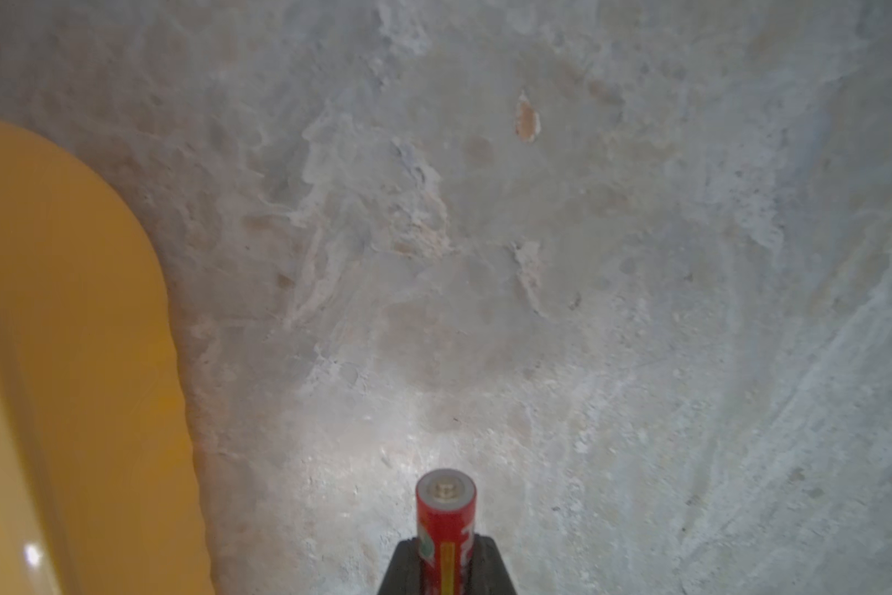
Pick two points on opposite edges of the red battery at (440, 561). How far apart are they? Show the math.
True size ≈ 1.1 cm
Edges: (421, 561), (469, 561)
Size in pixels = 469 - 421 = 48 px
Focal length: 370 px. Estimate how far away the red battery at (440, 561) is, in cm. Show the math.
Distance = focal length × true size / size in pixels = 370 × 1.1 / 48 = 8.5 cm
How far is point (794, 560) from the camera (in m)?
0.165
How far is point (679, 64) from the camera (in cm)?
10.9
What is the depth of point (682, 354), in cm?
13.6
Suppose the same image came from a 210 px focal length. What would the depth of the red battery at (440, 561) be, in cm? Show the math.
Distance = focal length × true size / size in pixels = 210 × 1.1 / 48 = 4.8 cm
